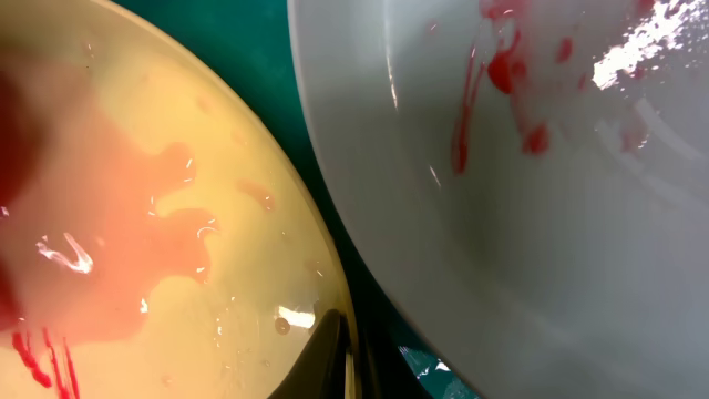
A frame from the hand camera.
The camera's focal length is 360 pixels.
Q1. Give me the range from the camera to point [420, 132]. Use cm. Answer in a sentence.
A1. Measured from the camera, point [420, 132] is 8.3 centimetres away.

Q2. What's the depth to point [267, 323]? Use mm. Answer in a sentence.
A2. The distance from the camera to point [267, 323] is 102 millimetres.

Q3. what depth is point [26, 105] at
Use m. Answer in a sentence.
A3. From the viewpoint of this photo, point [26, 105] is 0.106 metres away.

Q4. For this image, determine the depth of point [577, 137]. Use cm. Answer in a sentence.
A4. Point [577, 137] has a depth from the camera of 7.8 centimetres.

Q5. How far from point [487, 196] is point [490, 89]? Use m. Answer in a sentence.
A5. distance from point [490, 89] to point [487, 196] is roughly 0.025 metres

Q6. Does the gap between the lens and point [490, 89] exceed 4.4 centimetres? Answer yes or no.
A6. Yes

